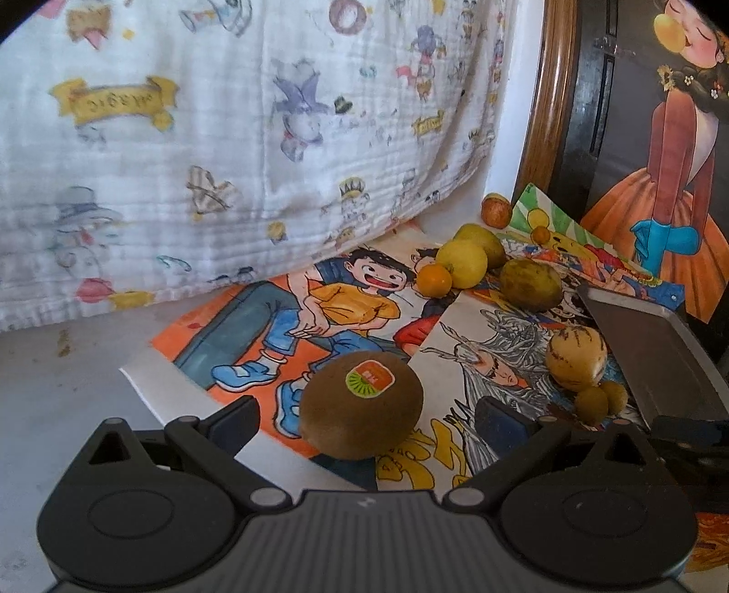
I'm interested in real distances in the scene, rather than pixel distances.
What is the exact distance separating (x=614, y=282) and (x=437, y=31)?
1.473ft

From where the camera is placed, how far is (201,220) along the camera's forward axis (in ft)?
0.60

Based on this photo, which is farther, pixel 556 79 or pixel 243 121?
pixel 556 79

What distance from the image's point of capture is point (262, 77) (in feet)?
0.54

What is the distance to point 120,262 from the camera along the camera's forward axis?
154mm

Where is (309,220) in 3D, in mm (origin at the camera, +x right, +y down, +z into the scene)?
(-45, -76, 254)

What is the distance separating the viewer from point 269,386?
19.7cm

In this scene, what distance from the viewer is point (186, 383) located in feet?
0.60

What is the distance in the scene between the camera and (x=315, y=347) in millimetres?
236

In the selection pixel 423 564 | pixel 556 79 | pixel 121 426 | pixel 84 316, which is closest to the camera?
pixel 423 564

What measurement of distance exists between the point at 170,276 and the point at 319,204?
0.13 m

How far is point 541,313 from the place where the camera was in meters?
0.34

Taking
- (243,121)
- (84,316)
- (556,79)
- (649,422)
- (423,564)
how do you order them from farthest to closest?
(556,79) > (649,422) > (243,121) > (84,316) > (423,564)

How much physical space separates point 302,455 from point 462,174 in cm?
47.8

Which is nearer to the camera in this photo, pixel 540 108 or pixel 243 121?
pixel 243 121

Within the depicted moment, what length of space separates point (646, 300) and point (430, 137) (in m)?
0.41

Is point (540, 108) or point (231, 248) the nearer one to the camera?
point (231, 248)

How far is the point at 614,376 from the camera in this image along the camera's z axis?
0.25m

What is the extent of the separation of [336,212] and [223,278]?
0.11 metres

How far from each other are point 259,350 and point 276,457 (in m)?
0.08

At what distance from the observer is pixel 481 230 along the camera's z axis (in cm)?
39.9

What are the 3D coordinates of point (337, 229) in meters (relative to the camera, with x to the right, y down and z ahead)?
(-0.026, -0.076, 0.287)

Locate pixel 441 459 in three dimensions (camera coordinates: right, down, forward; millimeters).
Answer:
(40, 75, 166)
